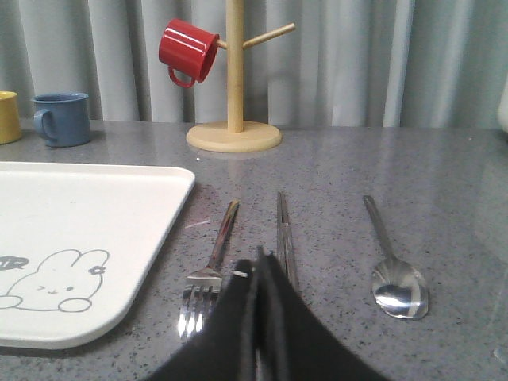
Measured along the approach axis, the fingertips are short of the spoon located at 394,274 by 5 inches.
In this image, the spoon located at 394,274 sits on the gripper's right.
The Euclidean distance from the gripper fingertips to the fork located at 208,271 is 7 inches.
